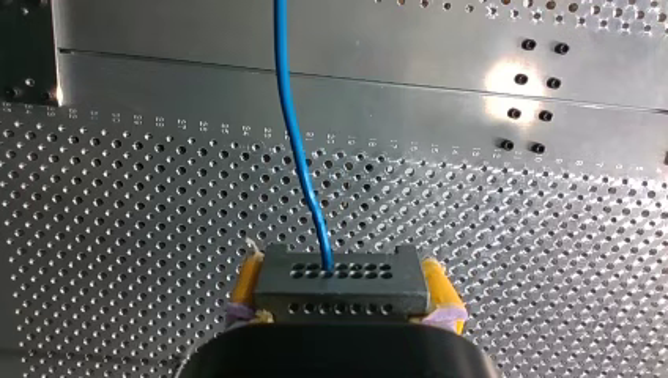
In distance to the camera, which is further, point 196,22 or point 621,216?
point 621,216

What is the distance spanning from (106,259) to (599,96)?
19.78 inches

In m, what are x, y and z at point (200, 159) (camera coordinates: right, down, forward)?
(-0.129, -0.041, 0.453)

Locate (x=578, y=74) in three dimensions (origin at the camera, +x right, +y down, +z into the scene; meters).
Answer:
(0.220, -0.116, 0.432)

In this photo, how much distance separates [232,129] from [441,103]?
19.7 cm

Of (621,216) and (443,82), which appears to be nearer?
(443,82)

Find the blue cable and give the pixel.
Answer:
(292, 134)

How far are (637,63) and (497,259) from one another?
22.0 cm

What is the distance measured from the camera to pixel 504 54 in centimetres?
42.6

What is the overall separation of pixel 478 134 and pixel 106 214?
14.54 inches

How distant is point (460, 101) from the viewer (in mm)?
438

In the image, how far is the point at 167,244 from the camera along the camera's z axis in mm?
480

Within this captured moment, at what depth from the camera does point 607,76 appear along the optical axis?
1.419 feet

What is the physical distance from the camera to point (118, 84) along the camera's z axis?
1.416ft

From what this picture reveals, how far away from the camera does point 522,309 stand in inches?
20.02

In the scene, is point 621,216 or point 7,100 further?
point 621,216

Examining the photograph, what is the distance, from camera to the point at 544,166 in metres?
0.458

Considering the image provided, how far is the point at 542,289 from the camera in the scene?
499 mm

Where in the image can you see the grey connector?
(339, 282)
